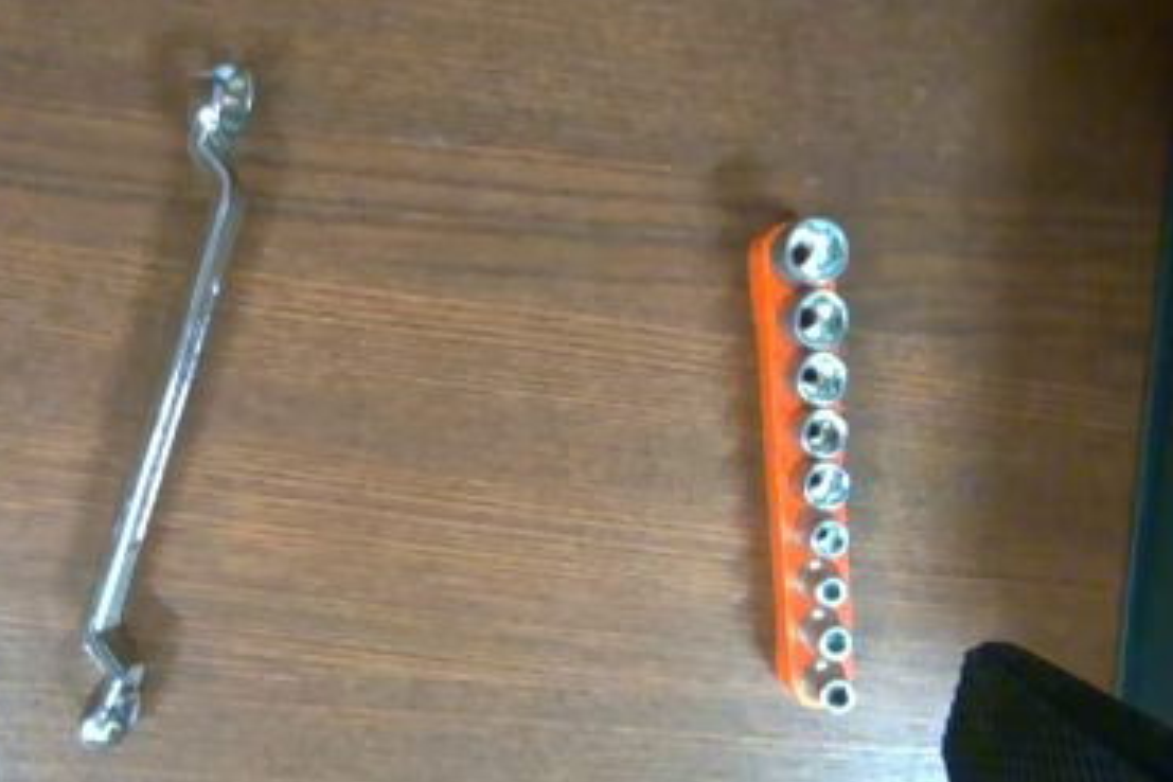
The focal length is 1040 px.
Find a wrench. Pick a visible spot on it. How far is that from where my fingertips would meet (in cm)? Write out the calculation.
Where the fingertips would meet: pixel (459, 705), depth ≈ 9.5 cm
Wrench: pixel (230, 87), depth ≈ 24.8 cm
Forward = object depth - fingertip depth = 24.8 - 9.5 = 15.3 cm
Right of the fingertips ≈ -5.6 cm
Down from the fingertips ≈ -9.4 cm
Distance = √(forward² + right² + down²) = √(15.3² + (-5.6)² + (-9.4)²) = 18.8 cm
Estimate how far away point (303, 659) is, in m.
0.257
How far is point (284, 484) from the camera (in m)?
0.256
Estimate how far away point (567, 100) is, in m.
0.261
